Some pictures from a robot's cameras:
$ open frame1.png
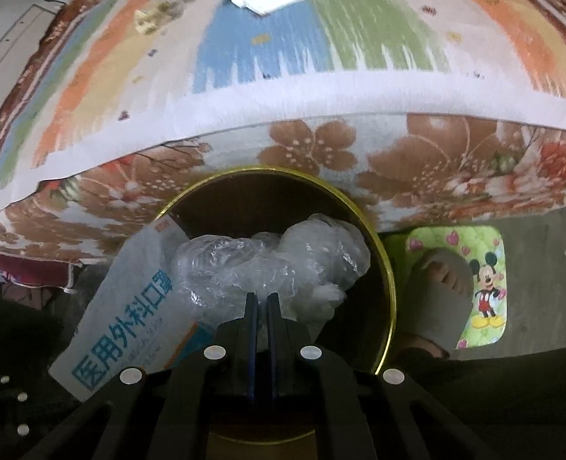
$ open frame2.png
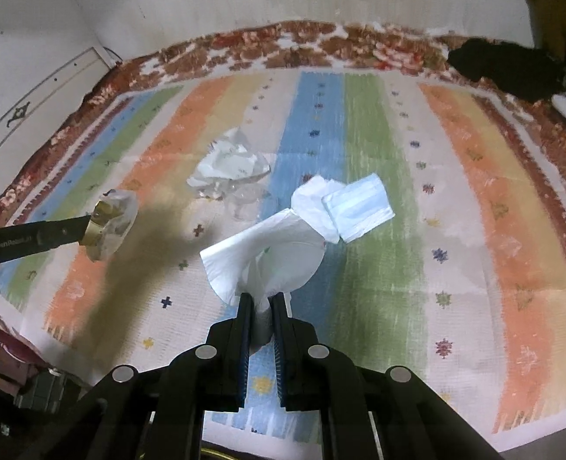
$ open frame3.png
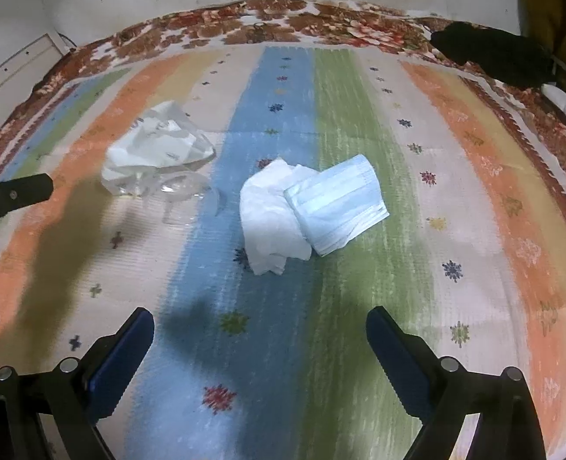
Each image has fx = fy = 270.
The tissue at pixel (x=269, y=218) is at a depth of 235 millimeters.
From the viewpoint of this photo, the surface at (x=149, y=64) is 563 millimeters away.
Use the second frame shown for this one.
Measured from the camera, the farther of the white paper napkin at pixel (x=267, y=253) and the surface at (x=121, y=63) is the surface at (x=121, y=63).
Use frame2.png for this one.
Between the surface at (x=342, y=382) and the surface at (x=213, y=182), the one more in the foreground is the surface at (x=342, y=382).
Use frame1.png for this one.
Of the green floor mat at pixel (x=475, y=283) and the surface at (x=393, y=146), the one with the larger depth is the green floor mat at pixel (x=475, y=283).
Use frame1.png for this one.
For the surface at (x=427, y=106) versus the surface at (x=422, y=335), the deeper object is the surface at (x=422, y=335).
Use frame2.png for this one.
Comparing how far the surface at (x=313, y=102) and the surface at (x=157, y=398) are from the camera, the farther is the surface at (x=313, y=102).
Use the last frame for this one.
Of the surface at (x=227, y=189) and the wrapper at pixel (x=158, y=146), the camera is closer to the wrapper at pixel (x=158, y=146).
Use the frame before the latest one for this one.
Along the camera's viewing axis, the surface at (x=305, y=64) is 717 millimeters out.
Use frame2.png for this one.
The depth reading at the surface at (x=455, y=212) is 339 millimeters.
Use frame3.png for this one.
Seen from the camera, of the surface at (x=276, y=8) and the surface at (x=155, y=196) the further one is the surface at (x=276, y=8).
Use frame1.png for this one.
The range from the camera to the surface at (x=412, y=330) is 325 millimeters.
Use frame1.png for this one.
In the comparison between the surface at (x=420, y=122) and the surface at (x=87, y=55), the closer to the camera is the surface at (x=420, y=122).
